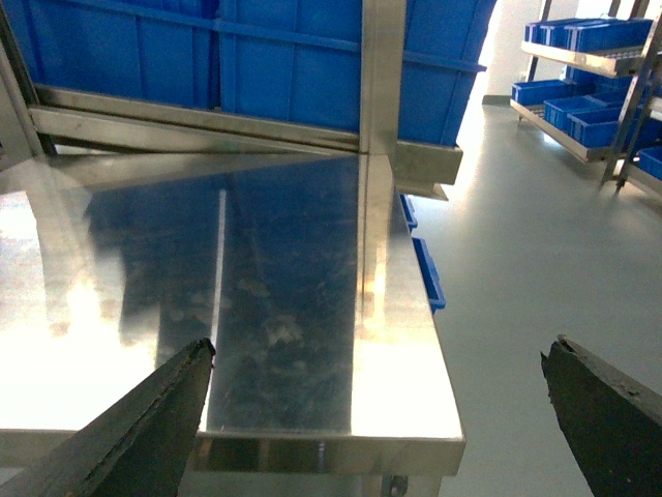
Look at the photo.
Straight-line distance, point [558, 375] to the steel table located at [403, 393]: 19.0 cm.
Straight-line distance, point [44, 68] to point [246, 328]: 80.5 cm.
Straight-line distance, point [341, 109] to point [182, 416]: 75.2 cm.
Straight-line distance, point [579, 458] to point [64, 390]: 30.2 cm.
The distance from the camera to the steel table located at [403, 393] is 27.4 cm.
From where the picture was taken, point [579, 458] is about 8.7 cm away.
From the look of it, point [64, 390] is 27.4 cm from the camera.
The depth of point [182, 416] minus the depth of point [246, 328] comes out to -24.2 cm.
